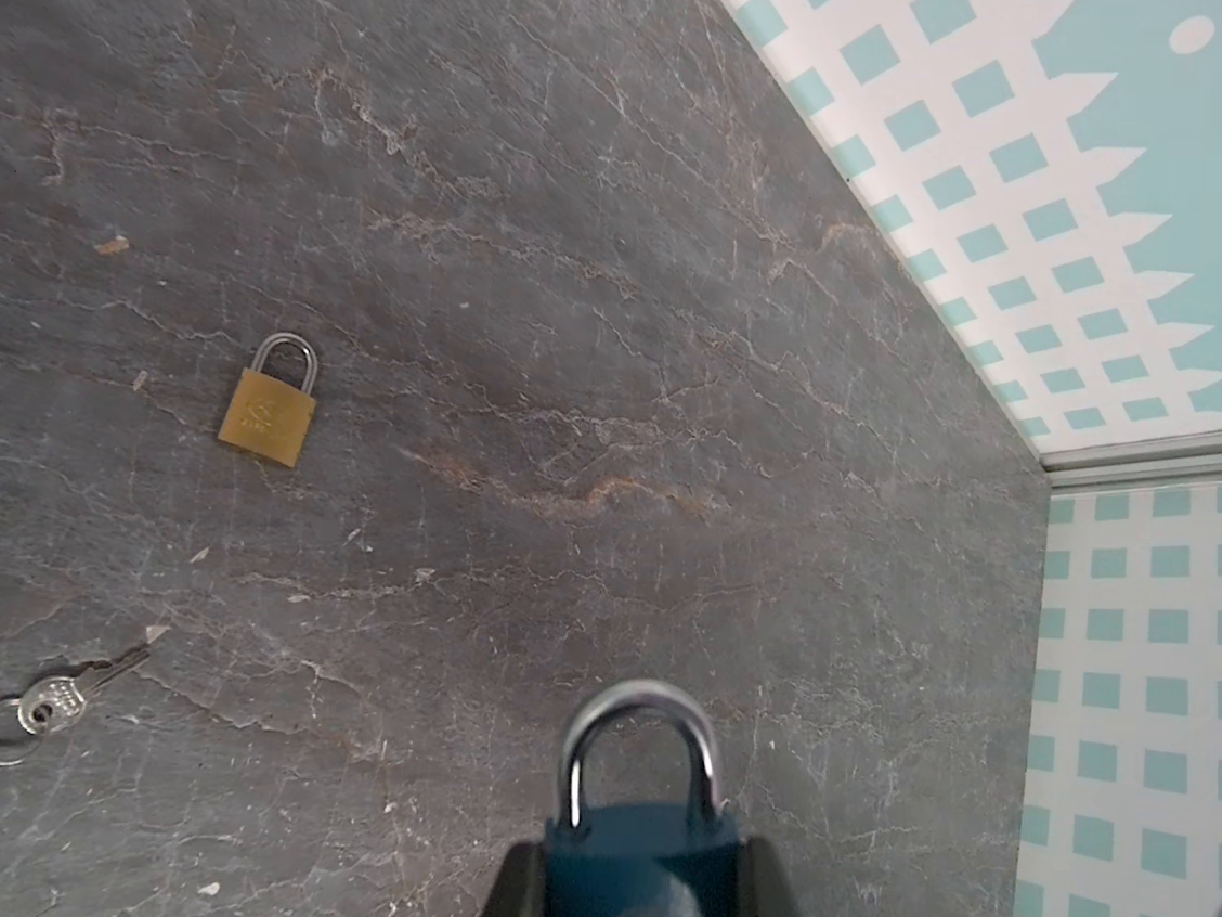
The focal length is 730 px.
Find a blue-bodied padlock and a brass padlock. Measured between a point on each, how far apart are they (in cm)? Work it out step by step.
Blue-bodied padlock: pixel (640, 895), depth ≈ 8.1 cm
Brass padlock: pixel (264, 426), depth ≈ 23.9 cm
Gap in the image plane ≈ 13.5 cm
Depth gap = 23.9 - 8.1 = 15.8 cm
Straight-line distance = √(gap in the image plane² + depth gap²) = √(13.5² + 15.8²) = 20.8 cm
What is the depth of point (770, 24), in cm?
49.3
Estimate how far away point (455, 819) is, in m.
0.280
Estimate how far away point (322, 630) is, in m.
0.254
